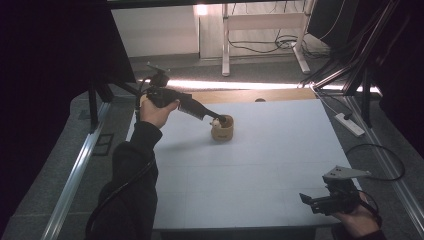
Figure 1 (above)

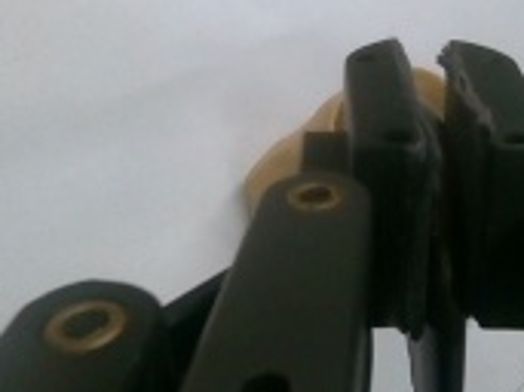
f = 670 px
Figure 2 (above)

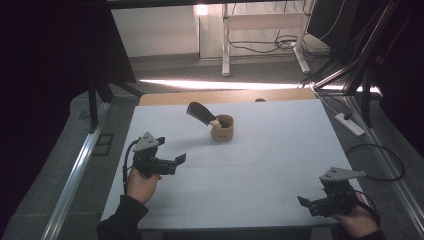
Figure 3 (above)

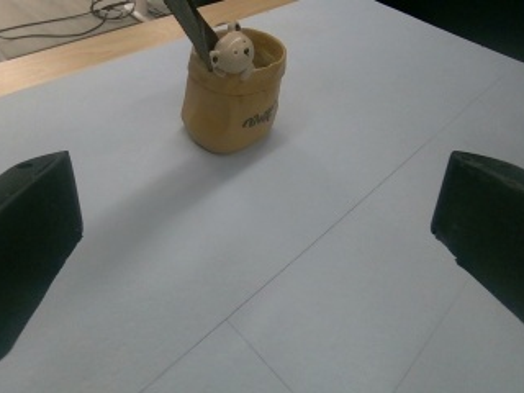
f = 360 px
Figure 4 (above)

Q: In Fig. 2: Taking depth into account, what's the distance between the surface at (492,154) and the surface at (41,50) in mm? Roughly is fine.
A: That's roughly 255 mm.
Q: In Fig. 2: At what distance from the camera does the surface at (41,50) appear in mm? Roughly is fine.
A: Maybe 298 mm.
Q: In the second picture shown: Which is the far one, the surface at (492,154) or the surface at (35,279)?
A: The surface at (35,279).
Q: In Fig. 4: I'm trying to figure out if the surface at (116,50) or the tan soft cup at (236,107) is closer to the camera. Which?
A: Closer: the tan soft cup at (236,107)
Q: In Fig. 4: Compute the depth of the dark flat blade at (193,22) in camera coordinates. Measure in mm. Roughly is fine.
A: It's roughly 223 mm from the lens.
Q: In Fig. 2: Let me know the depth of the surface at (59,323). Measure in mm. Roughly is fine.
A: About 67 mm.
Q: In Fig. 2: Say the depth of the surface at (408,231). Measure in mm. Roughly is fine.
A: The surface at (408,231) sits about 87 mm away.
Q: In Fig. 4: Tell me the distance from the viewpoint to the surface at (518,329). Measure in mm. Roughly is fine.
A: About 242 mm.
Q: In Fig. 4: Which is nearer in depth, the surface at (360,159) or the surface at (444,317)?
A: The surface at (444,317).
